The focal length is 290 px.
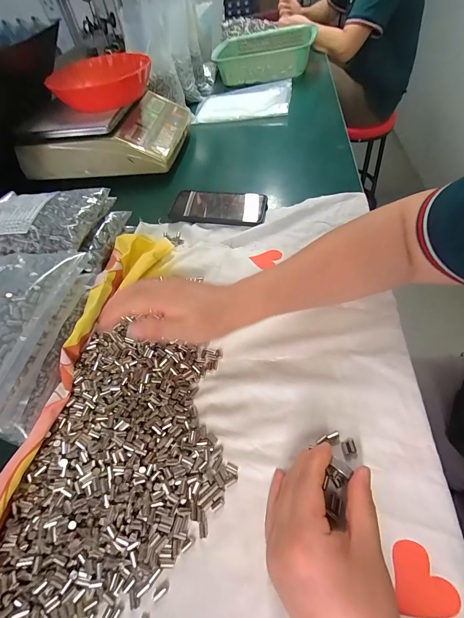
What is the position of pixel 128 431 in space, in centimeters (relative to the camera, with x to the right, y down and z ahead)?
(-9.9, 11.7, 27.8)

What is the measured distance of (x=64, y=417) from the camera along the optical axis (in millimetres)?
292

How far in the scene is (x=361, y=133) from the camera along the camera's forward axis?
125.2 centimetres

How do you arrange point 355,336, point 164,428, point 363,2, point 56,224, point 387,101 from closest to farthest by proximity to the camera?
1. point 164,428
2. point 355,336
3. point 56,224
4. point 363,2
5. point 387,101

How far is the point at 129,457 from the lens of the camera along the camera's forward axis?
0.263 m

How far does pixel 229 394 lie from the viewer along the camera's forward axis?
0.307 meters

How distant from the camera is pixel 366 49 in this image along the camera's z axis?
0.969 meters

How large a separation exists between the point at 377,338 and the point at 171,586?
29.3 centimetres

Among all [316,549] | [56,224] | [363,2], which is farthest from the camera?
[363,2]

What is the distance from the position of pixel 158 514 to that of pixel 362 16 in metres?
1.305

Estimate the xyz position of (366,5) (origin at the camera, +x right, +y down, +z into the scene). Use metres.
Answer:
(0.393, -0.887, 0.844)

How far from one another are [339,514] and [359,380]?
121 mm

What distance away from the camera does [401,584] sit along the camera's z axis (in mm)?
207

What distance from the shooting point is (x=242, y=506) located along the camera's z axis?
247 millimetres

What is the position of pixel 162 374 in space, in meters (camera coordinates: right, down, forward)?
(-0.076, 0.071, 0.316)

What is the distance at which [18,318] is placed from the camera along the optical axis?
0.278 m

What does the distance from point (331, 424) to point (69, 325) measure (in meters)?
0.309

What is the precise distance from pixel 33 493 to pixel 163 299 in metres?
0.201

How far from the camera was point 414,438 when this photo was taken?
10.23 inches

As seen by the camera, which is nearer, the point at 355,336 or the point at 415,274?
the point at 415,274

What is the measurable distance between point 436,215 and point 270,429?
0.250m

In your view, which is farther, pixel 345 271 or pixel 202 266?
pixel 202 266
